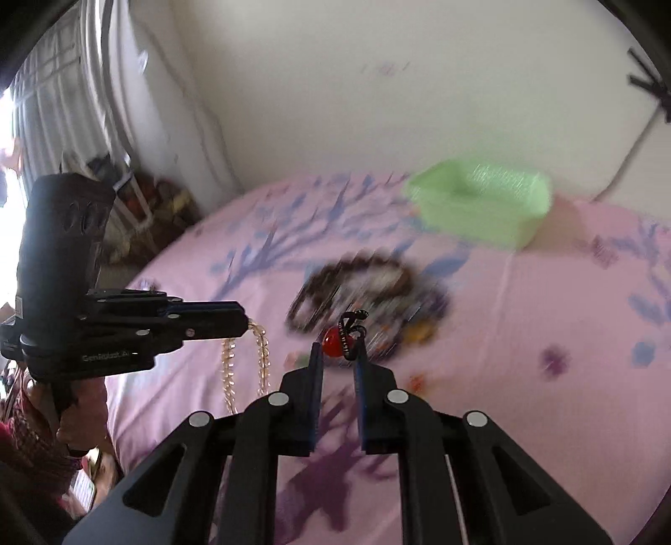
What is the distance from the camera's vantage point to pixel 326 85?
38.0 cm

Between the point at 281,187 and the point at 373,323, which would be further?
the point at 281,187

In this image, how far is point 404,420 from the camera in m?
0.068

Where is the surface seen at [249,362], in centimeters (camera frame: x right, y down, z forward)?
(-7.9, 6.9, 21.8)

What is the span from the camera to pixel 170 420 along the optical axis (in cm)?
18.5

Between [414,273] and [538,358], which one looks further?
[414,273]

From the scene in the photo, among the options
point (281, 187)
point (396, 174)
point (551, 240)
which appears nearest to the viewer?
point (551, 240)

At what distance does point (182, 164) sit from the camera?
58.7 centimetres

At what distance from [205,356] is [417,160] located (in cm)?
44.6

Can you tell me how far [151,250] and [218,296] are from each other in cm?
49.5

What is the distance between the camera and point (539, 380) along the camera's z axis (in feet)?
0.440

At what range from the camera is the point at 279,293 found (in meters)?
0.279

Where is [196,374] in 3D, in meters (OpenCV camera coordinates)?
(-0.141, 0.088, 0.221)

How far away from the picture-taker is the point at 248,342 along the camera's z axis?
236 mm

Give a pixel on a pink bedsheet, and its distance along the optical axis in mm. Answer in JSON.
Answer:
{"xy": [524, 336], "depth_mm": 164}

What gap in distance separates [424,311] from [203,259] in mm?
363

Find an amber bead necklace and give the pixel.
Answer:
[262,348]

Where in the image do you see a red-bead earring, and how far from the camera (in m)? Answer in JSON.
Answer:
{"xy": [334, 336], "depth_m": 0.135}

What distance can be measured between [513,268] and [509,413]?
0.152m

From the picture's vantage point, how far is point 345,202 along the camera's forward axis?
1.383 ft
